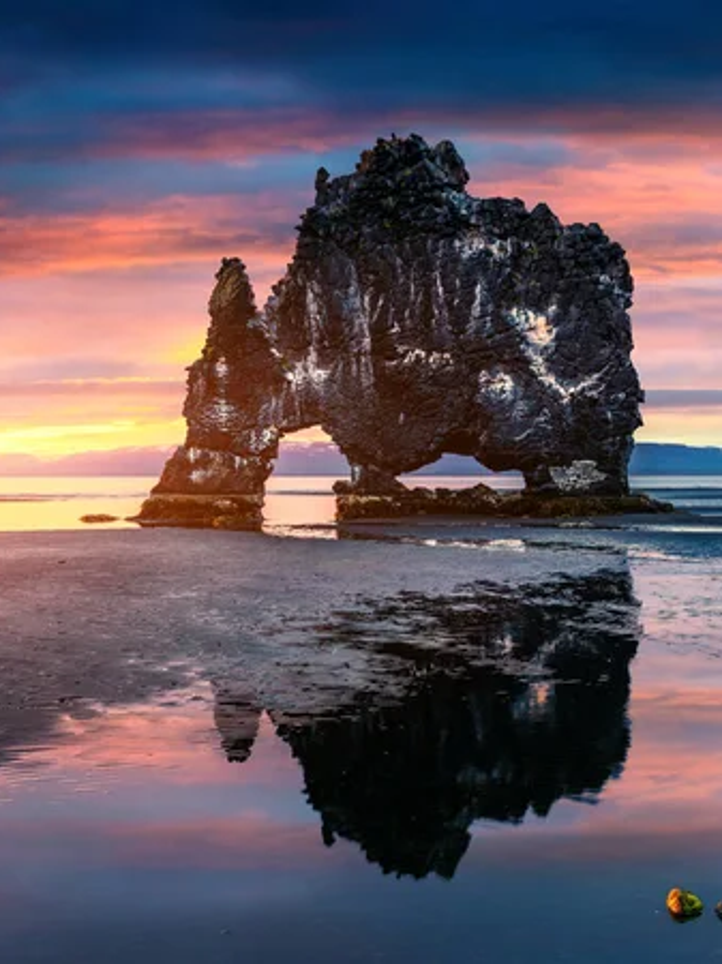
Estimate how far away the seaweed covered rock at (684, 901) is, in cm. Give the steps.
Edge pixels: (665, 905), (704, 905)
Actual size ≈ 19.7 cm
Size in pixels = 704 − 665 = 39 px
Focal length ≈ 1250 px
Depth = focal length × actual size ÷ size in pixels = 1250 × 19.7 ÷ 39 = 631.4 cm
